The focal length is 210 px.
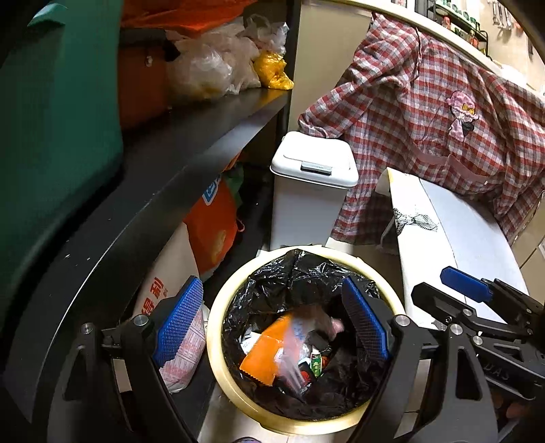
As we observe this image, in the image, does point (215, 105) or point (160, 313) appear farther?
point (215, 105)

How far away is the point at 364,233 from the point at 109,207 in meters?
0.75

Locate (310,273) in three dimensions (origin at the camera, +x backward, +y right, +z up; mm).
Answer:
(-295, 53, -75)

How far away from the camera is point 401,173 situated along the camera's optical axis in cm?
50.3

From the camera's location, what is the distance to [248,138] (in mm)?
271

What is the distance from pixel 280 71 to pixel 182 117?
14.40 inches

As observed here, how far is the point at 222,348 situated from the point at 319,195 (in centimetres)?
36.4

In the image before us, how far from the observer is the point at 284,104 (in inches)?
18.56

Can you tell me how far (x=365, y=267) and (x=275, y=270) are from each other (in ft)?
0.48

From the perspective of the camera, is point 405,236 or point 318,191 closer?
point 405,236

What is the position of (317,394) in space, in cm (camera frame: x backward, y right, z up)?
(-28.5, 8.2, -32.0)

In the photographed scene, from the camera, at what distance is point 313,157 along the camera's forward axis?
0.45 m

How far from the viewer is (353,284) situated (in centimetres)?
10.2

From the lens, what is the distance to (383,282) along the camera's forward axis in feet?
0.95

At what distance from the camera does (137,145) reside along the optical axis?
174 mm

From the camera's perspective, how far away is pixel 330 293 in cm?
28.3

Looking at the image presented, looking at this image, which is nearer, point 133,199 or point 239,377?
point 133,199

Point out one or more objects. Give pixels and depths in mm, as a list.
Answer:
- dark shelf [190, 135]: 192 mm
- bin [218, 341]: 215 mm
